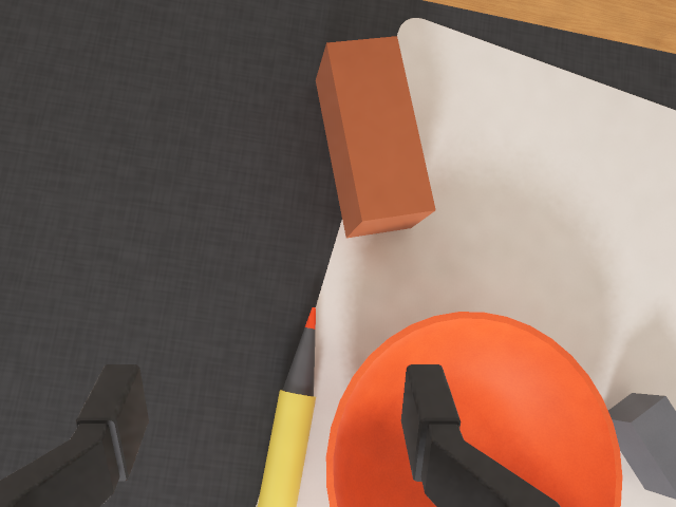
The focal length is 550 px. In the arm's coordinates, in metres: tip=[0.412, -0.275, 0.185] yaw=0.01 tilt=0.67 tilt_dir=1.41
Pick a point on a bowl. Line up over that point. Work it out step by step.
Bowl: at (496, 407)
Going straight down, the gripper lands at: (257, 378)
Error right in the picture ≈ 0.118 m
Error up in the picture ≈ -0.014 m
Picture right, in the arm's axes = (cos(yaw), sin(yaw)) = (cos(0.01), sin(0.01)) = (1.000, 0.010)
Picture up, in the arm's axes = (-sin(yaw), cos(yaw)) = (-0.010, 1.000)
Move = error right * picture right + error up * picture up = 0.118 * (1.000, 0.010) + (-0.014) * (-0.010, 1.000) = (0.118, -0.013) m
New position = tip + move = (0.412, -0.275) + (0.118, -0.013) = (0.530, -0.288) m
Distance to move = sqrt(0.118^2 + (-0.013)^2) = 0.119 m
Already lined up (within 0.02 m)? 0.119 >= 0.02, so no
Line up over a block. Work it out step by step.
Block: at (373, 136)
Going straight down, the gripper lands at: (257, 378)
Error right in the picture ≈ 0.050 m
Error up in the picture ≈ 0.111 m
Picture right, in the arm's axes = (cos(yaw), sin(yaw)) = (cos(0.01), sin(0.01)) = (1.000, 0.010)
Picture up, in the arm's axes = (-sin(yaw), cos(yaw)) = (-0.010, 1.000)
Move = error right * picture right + error up * picture up = 0.050 * (1.000, 0.010) + 0.111 * (-0.010, 1.000) = (0.049, 0.112) m
New position = tip + move = (0.412, -0.275) + (0.049, 0.112) = (0.461, -0.163) m
Distance to move = sqrt(0.049^2 + 0.112^2) = 0.122 m
Already lined up (within 0.02 m)? 0.122 >= 0.02, so no
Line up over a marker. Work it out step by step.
Marker: at (292, 427)
Going straight down, the gripper lands at: (257, 378)
Error right in the picture ≈ 0.015 m
Error up in the picture ≈ -0.020 m
Picture right, in the arm's axes = (cos(yaw), sin(yaw)) = (cos(0.01), sin(0.01)) = (1.000, 0.010)
Picture up, in the arm's axes = (-sin(yaw), cos(yaw)) = (-0.010, 1.000)
Move = error right * picture right + error up * picture up = 0.015 * (1.000, 0.010) + (-0.020) * (-0.010, 1.000) = (0.015, -0.020) m
New position = tip + move = (0.412, -0.275) + (0.015, -0.020) = (0.427, -0.295) m
Distance to move = sqrt(0.015^2 + (-0.020)^2) = 0.025 m
Already lined up (within 0.02 m)? 0.025 >= 0.02, so no
